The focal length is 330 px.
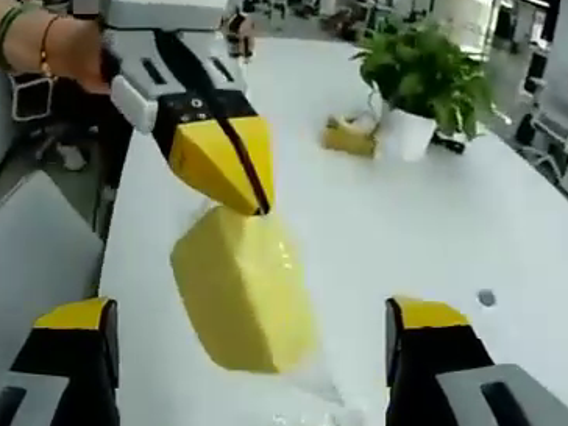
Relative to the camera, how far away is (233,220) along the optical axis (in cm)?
15.2

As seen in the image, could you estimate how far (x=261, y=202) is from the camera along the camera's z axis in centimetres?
14.0

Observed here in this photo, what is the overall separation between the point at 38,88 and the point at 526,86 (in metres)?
5.530

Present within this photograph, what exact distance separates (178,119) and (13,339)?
13.79 inches

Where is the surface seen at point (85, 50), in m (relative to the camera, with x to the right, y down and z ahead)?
(-0.139, -0.110, 0.179)

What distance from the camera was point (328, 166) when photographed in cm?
72.7

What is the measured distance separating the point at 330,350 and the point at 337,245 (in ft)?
0.633

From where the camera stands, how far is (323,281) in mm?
491

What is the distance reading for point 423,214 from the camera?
0.636 meters

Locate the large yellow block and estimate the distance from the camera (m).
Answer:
[242, 289], 0.148 m

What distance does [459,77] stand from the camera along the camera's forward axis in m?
0.608

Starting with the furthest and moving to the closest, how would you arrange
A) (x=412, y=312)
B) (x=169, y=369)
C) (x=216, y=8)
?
(x=169, y=369), (x=216, y=8), (x=412, y=312)

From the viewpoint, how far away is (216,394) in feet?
1.117

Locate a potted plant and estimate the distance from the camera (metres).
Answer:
[423, 78], 0.624 metres

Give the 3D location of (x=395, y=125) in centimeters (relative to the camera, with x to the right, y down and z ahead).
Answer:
(26.6, -19.6, 72.4)

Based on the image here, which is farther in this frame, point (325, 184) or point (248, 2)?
point (248, 2)

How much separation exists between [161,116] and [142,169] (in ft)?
1.800

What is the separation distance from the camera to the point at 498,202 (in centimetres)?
69.8

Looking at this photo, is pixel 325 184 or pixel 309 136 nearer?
pixel 325 184
